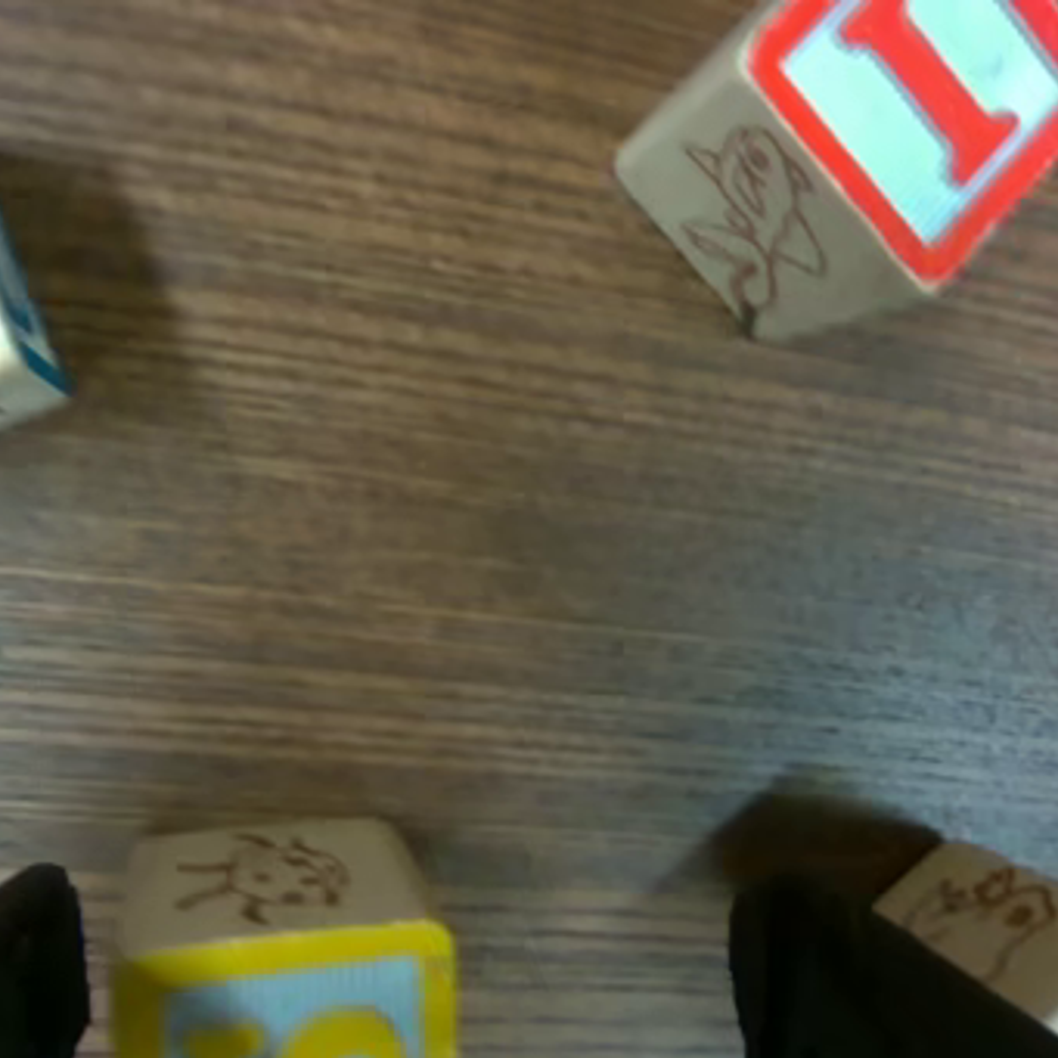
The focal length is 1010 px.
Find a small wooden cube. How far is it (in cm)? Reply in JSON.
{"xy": [283, 950], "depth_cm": 8.7}
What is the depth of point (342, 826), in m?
0.115
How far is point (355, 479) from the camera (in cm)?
11.7
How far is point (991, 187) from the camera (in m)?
0.095
